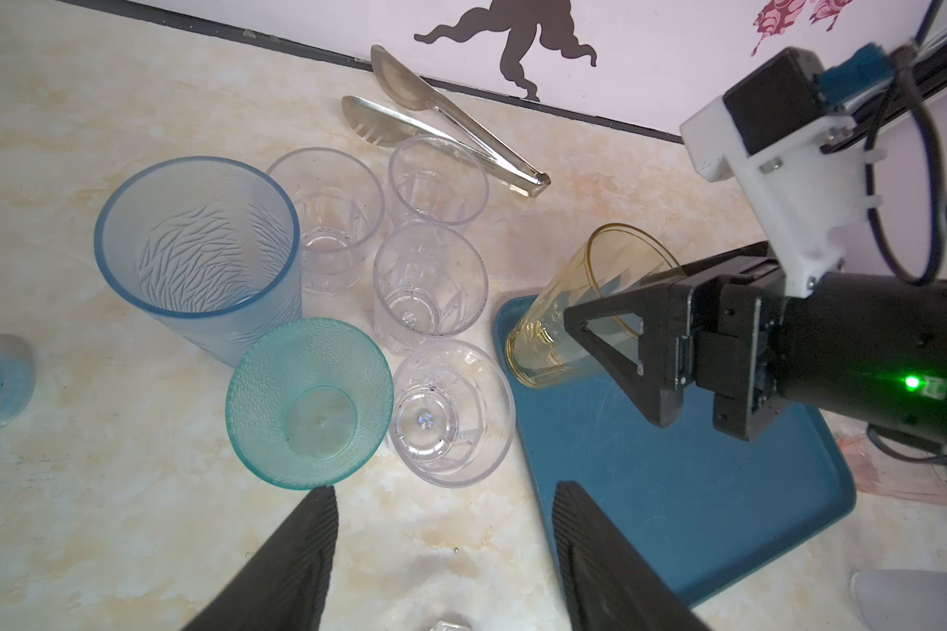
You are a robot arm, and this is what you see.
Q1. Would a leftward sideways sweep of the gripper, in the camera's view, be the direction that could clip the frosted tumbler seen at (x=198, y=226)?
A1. yes

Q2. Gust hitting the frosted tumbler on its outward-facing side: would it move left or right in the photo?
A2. right

